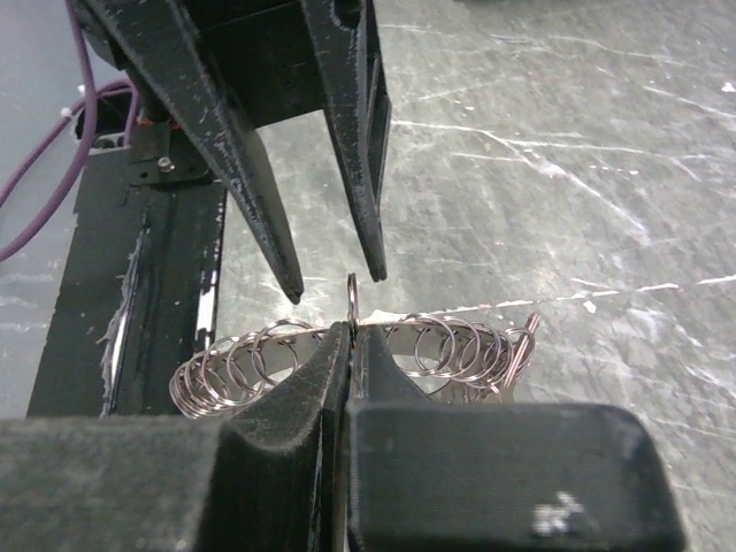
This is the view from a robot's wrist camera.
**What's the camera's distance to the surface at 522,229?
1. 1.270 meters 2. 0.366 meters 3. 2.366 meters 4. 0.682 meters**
2

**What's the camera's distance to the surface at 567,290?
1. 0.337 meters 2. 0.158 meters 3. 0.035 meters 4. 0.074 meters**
1

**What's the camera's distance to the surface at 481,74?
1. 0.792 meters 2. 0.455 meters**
2

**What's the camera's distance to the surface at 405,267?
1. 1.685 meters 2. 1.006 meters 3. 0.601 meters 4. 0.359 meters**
4

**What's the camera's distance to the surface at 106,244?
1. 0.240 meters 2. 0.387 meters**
2

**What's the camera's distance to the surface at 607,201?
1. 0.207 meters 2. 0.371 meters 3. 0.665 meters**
2

